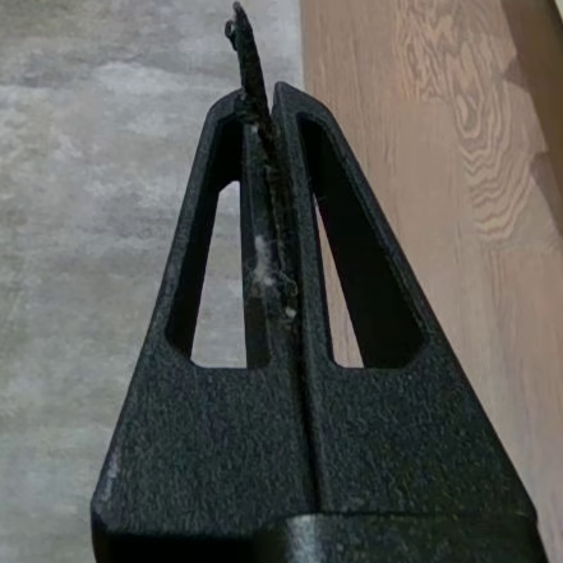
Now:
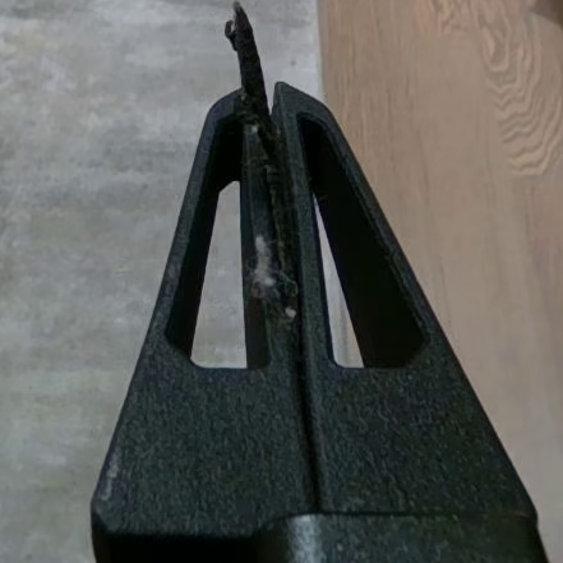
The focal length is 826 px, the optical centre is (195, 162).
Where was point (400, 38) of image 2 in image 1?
[380, 106]
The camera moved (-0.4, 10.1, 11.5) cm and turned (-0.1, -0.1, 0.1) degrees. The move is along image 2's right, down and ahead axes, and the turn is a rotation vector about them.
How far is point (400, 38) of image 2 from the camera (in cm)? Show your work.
In image 1: (380, 106)
Lens distortion: small
Corrected for the turn = (380, 106) rotated by (0.1, 0.1, -0.1) degrees = (381, 104)
Disparity in y = 104 - 38 = 66 px
Pixels from centre = 104 - 162 = -58 px
Depth = (focal length * move down - pixels from centre * move ahead) / disparity = (826 * 10.1 - (-58) * 11.5) / 66 = (8342.6 - (-667)) / 66 = 9009.6 / 66 = 136.5 cm
